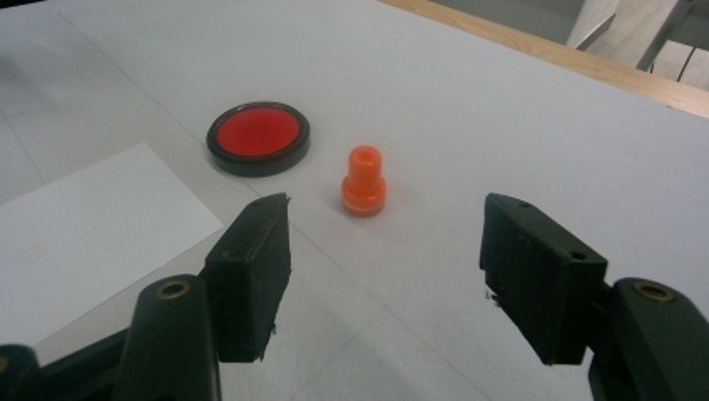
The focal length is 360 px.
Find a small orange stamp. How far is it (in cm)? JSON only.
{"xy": [363, 181], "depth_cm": 19.7}
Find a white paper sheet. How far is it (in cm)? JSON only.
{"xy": [76, 233], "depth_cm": 20.2}
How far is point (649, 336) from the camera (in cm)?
5.4
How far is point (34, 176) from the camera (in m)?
0.23
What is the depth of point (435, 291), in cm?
18.1
